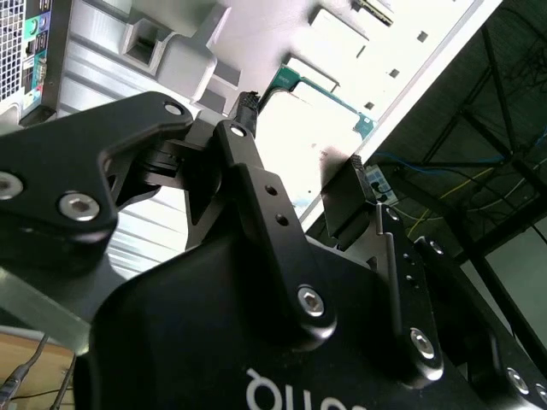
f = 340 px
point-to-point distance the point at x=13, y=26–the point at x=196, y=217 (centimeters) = 25.7
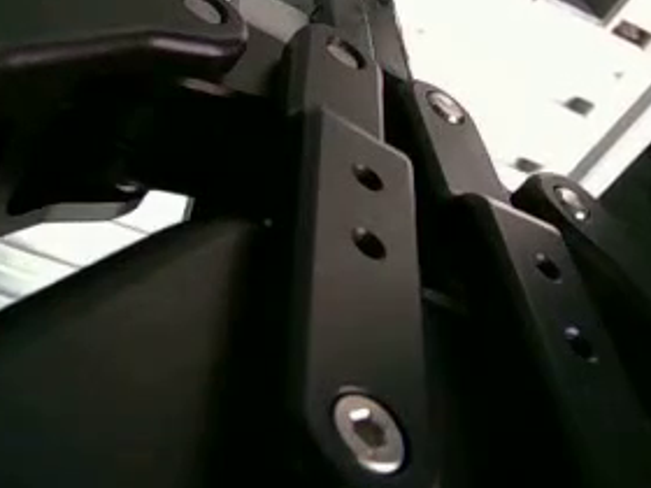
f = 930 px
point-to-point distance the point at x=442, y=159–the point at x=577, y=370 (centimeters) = 4.0
